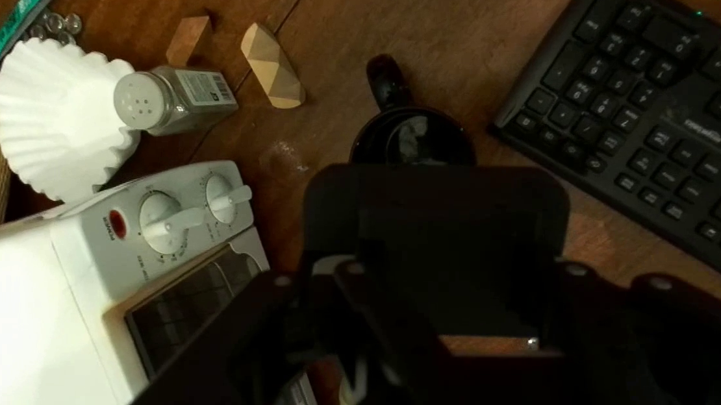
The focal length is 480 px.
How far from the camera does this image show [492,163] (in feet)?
1.262

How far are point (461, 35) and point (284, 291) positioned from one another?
1.025 ft

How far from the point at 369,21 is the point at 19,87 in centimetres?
32.8

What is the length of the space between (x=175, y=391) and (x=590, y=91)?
33.8cm

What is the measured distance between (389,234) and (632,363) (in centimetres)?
7.5

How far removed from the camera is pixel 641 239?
1.221 ft

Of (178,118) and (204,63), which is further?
(204,63)

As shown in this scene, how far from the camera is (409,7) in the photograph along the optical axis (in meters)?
0.373

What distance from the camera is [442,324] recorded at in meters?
0.151

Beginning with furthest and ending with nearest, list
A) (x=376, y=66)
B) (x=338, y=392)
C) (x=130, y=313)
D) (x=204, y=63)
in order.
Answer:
(x=338, y=392), (x=204, y=63), (x=376, y=66), (x=130, y=313)

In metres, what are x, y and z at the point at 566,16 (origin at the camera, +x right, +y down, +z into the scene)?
(0.144, -0.131, 0.337)

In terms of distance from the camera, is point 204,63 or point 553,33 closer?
point 553,33

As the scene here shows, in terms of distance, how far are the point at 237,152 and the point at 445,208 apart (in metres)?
0.321

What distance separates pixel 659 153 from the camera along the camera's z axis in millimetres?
339

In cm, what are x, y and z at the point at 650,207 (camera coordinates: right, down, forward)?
(20.7, 0.3, 34.6)

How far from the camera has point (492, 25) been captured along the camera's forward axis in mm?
363

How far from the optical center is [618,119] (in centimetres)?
33.7

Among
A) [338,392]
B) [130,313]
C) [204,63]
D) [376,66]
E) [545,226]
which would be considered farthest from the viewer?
[338,392]

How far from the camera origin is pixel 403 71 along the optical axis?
385 millimetres

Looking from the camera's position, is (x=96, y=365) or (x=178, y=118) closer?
(x=96, y=365)

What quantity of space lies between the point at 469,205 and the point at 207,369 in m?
0.090

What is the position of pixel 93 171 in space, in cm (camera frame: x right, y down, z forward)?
(-23.2, -2.8, 40.9)

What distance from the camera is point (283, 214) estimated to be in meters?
0.435
